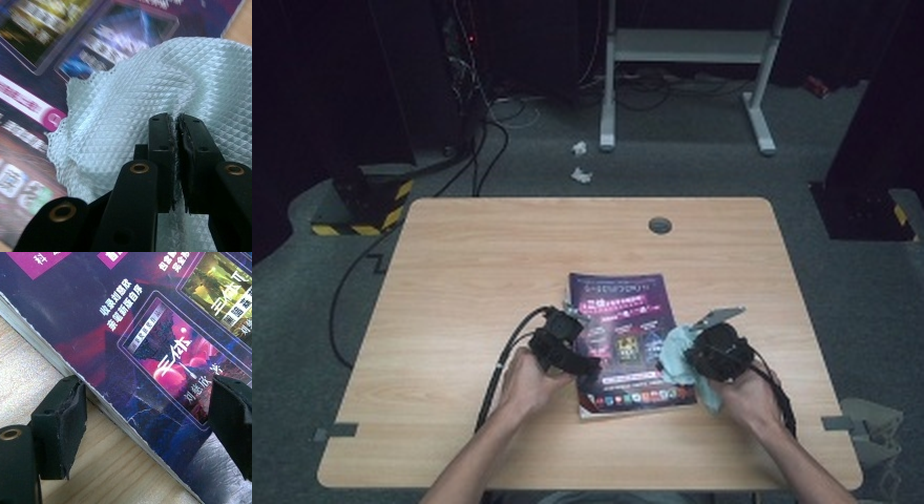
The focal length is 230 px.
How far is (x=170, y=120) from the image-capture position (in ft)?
0.329

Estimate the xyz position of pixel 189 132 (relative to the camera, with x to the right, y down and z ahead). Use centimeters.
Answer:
(2.4, 0.3, 8.3)

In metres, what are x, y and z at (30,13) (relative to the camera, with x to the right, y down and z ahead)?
(-0.057, -0.068, 0.145)

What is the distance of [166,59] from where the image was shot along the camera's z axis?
0.376 ft

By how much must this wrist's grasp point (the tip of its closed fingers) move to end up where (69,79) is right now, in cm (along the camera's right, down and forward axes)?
(-5.4, -3.4, 2.0)

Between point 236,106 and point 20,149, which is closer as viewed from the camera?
point 236,106

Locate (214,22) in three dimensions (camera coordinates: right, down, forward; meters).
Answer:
(0.057, -0.067, 0.140)

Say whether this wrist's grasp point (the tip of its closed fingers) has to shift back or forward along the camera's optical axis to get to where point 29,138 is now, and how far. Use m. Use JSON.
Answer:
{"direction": "forward", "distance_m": 0.019}

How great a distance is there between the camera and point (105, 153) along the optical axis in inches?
3.86

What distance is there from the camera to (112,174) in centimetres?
9.6

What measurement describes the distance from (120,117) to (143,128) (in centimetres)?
1.2

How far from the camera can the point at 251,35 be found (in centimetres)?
13.9

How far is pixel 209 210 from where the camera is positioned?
7.1 centimetres

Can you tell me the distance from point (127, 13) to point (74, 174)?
10.1 cm

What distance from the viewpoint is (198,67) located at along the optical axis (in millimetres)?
109

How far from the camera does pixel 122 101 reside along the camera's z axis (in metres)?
0.106

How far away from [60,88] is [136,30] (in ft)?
0.186

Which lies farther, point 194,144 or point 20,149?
point 20,149

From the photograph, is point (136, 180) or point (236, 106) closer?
point (136, 180)

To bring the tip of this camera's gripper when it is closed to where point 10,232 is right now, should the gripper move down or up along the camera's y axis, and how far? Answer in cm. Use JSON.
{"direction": "down", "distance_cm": 4.5}

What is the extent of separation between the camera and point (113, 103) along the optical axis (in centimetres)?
10.7

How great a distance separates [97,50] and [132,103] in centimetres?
5.0

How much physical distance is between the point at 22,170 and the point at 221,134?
0.103 meters

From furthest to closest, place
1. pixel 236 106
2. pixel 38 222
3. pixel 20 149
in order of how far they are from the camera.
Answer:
pixel 20 149, pixel 236 106, pixel 38 222

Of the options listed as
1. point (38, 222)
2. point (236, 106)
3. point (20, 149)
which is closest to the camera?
point (38, 222)

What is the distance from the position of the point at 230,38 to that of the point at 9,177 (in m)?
0.153

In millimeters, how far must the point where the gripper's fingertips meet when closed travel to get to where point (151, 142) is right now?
34
